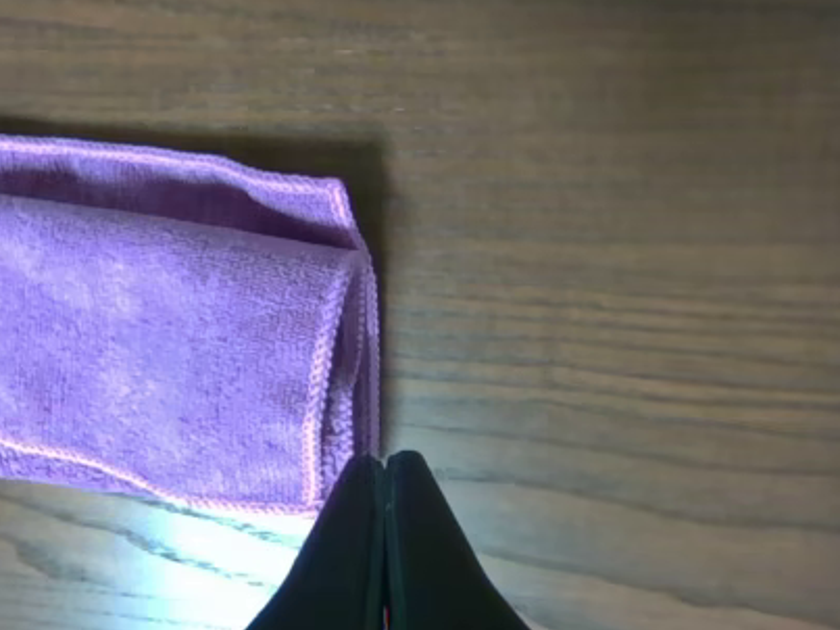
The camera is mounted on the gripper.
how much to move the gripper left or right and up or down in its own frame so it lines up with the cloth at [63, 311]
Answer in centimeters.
It's 9.7 centimeters left and 3.1 centimeters down in the gripper's frame.

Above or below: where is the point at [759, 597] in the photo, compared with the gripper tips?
The point at [759, 597] appears below the gripper tips in the photo.

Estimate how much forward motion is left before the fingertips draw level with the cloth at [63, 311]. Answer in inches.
Around 4.3 inches forward.

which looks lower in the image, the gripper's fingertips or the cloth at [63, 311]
The gripper's fingertips are lower in the image.

